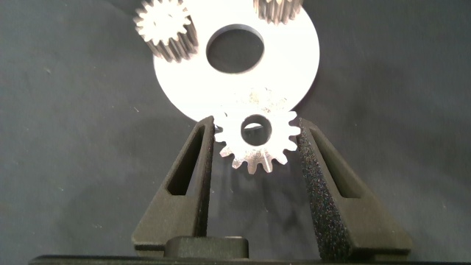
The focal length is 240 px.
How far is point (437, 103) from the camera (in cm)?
19.1
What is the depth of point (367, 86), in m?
0.197
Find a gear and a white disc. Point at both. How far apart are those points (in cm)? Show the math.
Gear: at (165, 29), depth ≈ 17.5 cm
White disc: at (199, 87), depth ≈ 19.3 cm
Difference across the image ≈ 4.6 cm
Depth difference = 19.3 - 17.5 = 1.8 cm
Straight-line distance = √(difference across the image² + depth difference²) = √(4.6² + 1.8²) = 4.9 cm
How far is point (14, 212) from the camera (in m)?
0.188
